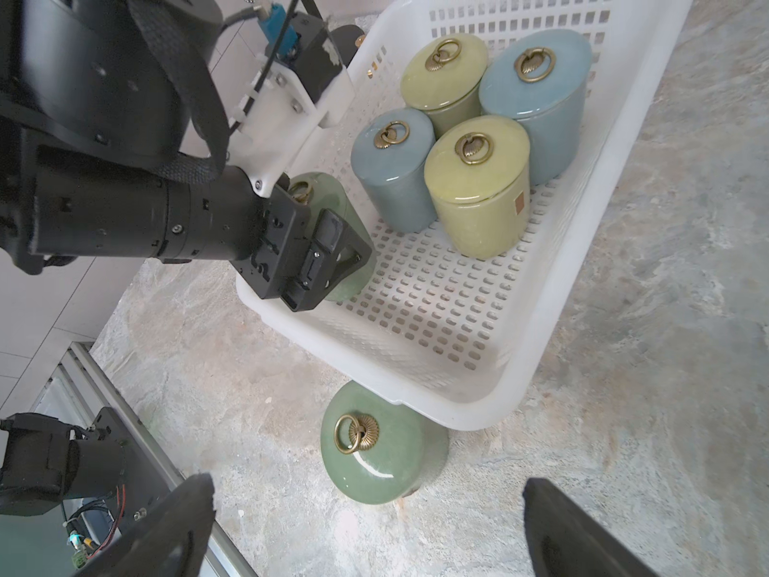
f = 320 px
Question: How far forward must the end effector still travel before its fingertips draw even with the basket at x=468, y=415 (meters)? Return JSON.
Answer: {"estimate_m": 0.077}

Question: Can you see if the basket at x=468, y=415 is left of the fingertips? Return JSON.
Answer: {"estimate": false}

